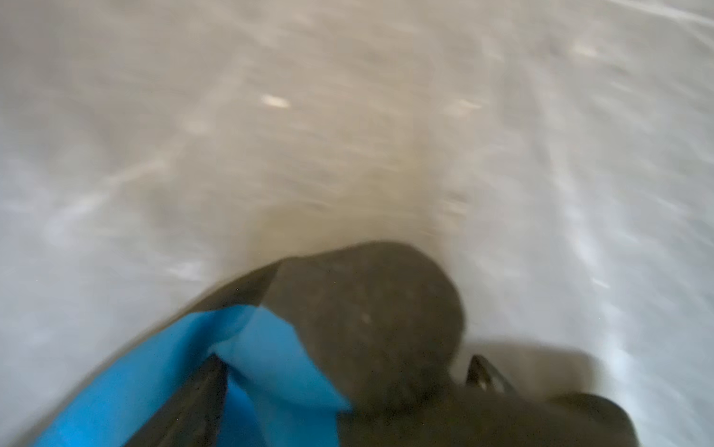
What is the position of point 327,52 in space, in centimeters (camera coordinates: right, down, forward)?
(-0.8, -4.4, 8.3)

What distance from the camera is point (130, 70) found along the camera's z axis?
7.9 centimetres

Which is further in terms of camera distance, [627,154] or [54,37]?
[627,154]

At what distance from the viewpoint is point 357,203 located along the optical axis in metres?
0.09

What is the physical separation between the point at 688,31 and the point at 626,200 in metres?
0.05

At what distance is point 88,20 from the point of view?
75 millimetres

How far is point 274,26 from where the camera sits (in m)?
0.08

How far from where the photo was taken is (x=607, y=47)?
9.1 centimetres

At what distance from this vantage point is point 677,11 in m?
0.09

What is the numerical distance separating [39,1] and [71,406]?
0.348 feet

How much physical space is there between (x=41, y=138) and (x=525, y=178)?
0.452 feet

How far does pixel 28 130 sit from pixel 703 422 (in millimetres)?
232

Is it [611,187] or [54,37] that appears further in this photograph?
[611,187]

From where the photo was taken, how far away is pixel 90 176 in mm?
83

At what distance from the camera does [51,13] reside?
0.07 m

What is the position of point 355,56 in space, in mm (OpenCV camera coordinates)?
(-1, -43, 84)

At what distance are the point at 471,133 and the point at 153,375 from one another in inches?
4.28

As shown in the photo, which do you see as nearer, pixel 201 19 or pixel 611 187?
pixel 201 19

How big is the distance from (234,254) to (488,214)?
0.251ft

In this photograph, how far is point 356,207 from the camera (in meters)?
0.09

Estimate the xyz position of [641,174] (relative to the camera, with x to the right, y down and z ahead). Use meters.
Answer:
(0.087, -0.014, 0.101)
